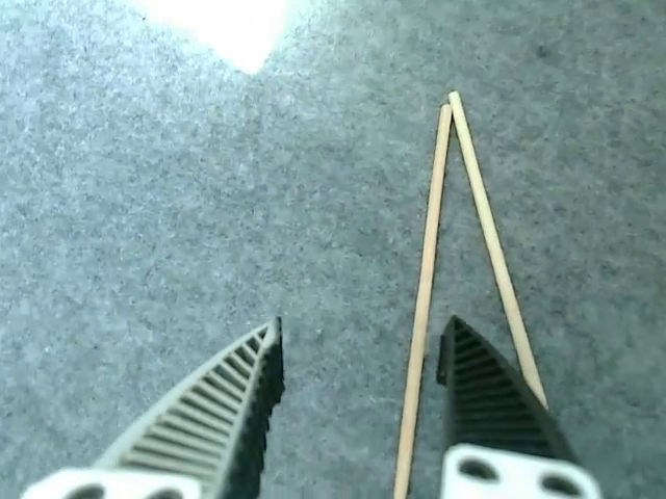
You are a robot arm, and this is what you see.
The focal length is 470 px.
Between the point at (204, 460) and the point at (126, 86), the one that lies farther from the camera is the point at (126, 86).
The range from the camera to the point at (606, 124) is 18.7 centimetres.
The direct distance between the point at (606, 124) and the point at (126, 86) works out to 19.3 centimetres.
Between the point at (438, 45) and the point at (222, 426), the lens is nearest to the point at (222, 426).
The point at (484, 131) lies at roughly 18.9 centimetres from the camera.
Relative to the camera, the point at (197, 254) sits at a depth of 18.8 centimetres.
